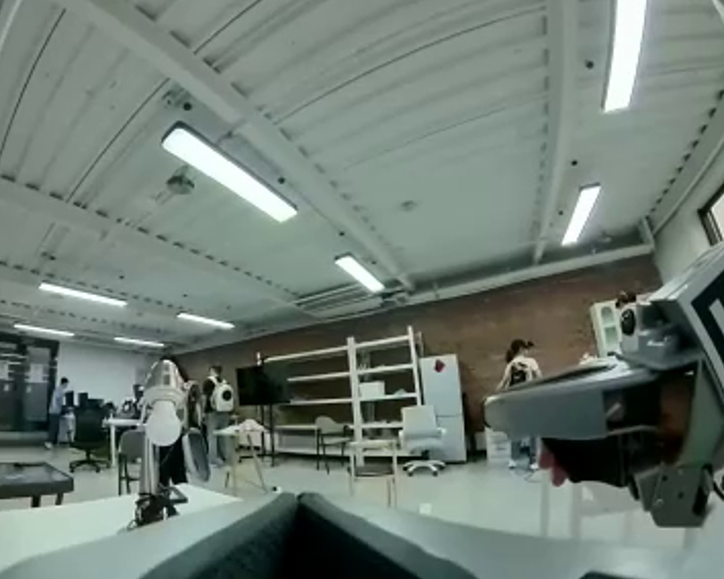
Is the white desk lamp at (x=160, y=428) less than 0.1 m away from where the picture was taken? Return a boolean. false
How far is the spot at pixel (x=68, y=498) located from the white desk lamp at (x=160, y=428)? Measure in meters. 3.533 m
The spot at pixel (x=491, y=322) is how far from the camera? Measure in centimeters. 465.6 cm
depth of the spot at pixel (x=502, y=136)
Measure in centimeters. 243.1 cm
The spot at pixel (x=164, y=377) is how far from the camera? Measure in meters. 0.363 m
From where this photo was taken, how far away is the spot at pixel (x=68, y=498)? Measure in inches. 69.2 in
